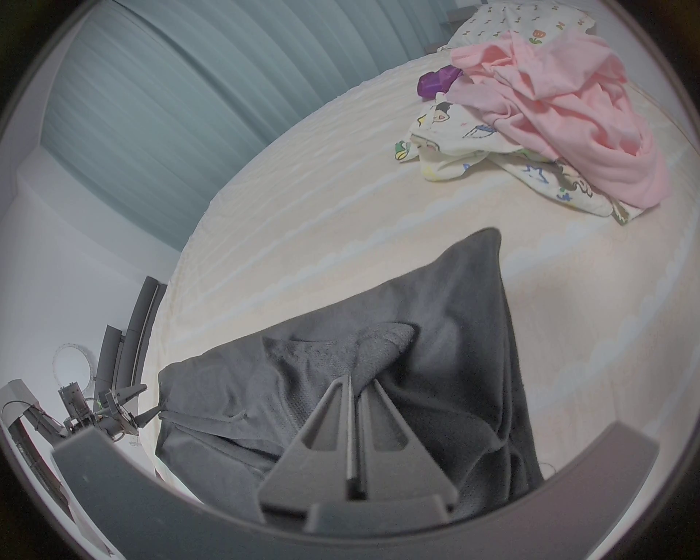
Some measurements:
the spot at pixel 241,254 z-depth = 31.4 centimetres
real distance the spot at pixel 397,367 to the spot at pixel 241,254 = 32.2 centimetres
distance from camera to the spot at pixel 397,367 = 10.3 centimetres
